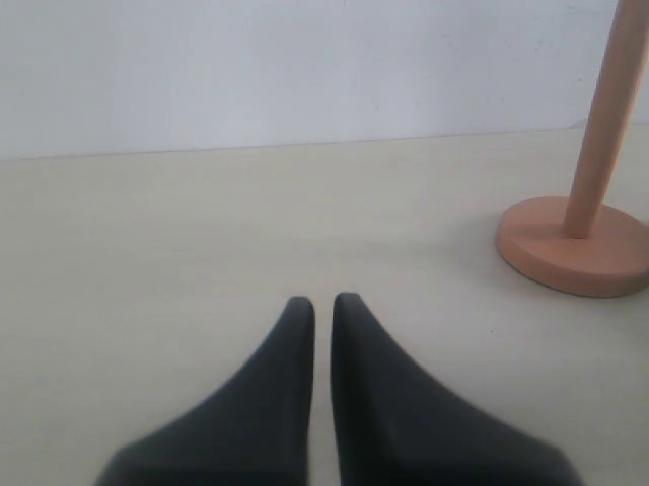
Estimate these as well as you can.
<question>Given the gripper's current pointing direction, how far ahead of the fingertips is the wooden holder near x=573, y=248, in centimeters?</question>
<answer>~28.3 centimeters</answer>
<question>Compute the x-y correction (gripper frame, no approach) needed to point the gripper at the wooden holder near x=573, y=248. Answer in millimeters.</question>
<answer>Right by 207 millimeters and down by 97 millimeters</answer>
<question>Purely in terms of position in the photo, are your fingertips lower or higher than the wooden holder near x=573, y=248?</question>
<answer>Lower</answer>
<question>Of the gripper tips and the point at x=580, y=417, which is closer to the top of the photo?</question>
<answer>The gripper tips</answer>
